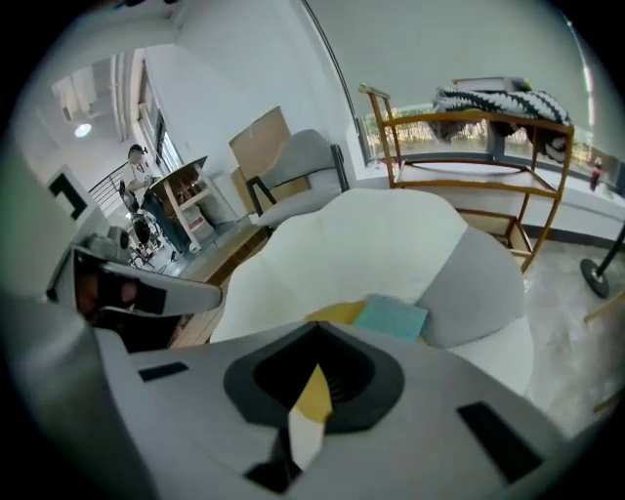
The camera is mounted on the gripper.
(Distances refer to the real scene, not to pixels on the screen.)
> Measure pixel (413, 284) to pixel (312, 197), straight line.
approx. 52.6 cm
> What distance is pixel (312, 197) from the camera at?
approx. 64.9 cm
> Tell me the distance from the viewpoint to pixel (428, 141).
approx. 68.9 cm
